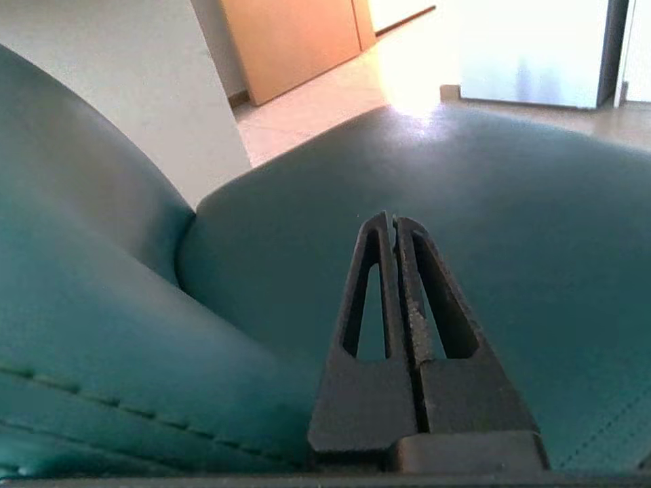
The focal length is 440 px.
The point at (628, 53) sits 1.50 meters from the camera.
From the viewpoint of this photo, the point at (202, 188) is 1.38 meters away.
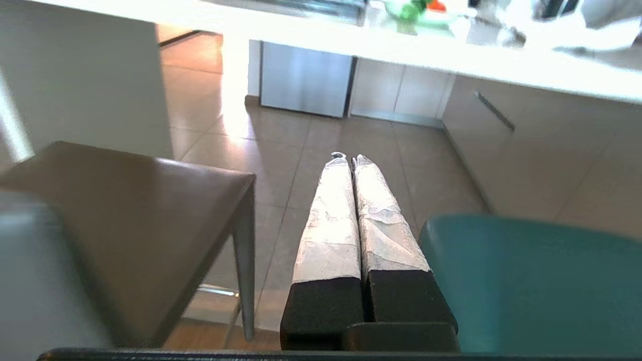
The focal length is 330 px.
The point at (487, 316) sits 0.37 meters from the camera.
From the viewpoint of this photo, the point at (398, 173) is 1.85 meters away.
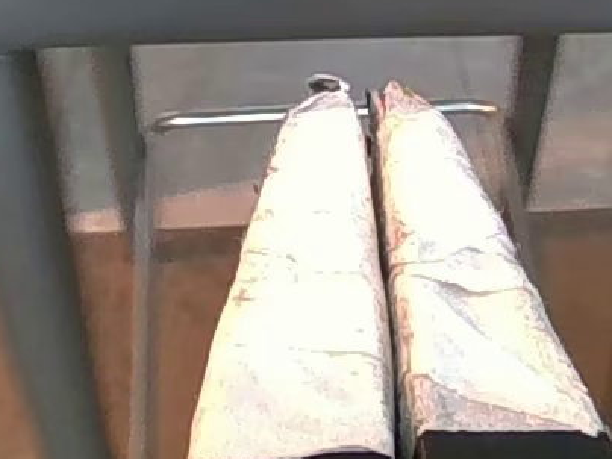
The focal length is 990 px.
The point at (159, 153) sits 1.16 meters from the camera.
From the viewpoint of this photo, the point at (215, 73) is 1.27 meters away.
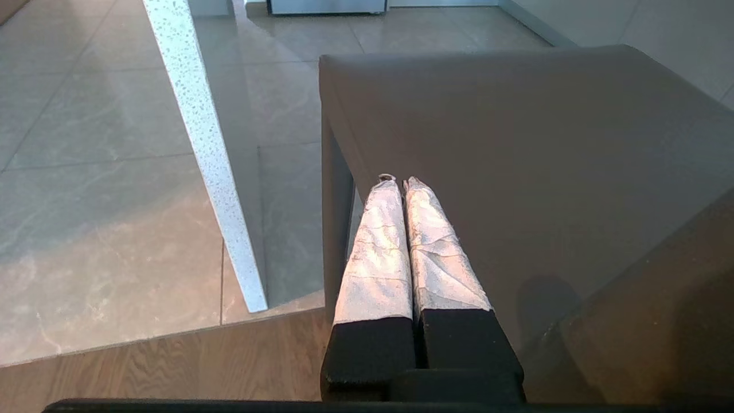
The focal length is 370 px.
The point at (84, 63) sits 1.52 meters from the camera.
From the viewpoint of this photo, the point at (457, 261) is 0.10 meters away.
